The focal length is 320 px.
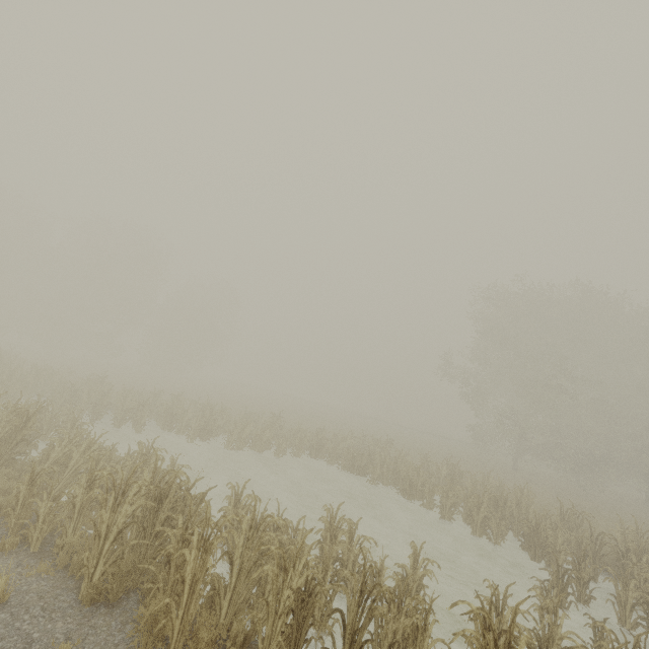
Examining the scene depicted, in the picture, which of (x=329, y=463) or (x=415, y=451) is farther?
(x=415, y=451)

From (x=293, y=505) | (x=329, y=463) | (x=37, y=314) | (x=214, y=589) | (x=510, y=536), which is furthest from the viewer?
(x=37, y=314)

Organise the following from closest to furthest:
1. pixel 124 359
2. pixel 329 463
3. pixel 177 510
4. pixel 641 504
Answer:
pixel 177 510, pixel 329 463, pixel 641 504, pixel 124 359

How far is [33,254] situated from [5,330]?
9.32 meters

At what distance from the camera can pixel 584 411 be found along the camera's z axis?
25188 millimetres

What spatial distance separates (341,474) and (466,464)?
13.4m

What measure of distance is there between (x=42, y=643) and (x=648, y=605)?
506 inches

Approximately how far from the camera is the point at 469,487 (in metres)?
15.9

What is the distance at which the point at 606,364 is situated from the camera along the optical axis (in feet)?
90.4

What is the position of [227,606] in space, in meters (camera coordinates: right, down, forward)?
(-1.51, 4.42, 5.07)

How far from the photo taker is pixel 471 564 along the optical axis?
1089 centimetres

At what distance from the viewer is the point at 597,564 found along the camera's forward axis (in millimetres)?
10680

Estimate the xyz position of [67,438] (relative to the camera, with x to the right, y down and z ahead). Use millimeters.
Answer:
(-6895, 3060, 8703)

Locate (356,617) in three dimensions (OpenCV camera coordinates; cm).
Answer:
(45, 411, 455)

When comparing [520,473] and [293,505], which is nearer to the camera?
[293,505]

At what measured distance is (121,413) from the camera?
52.4 feet

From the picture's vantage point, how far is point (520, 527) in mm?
11883

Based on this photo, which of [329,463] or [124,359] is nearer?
[329,463]

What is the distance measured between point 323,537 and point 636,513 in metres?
27.8
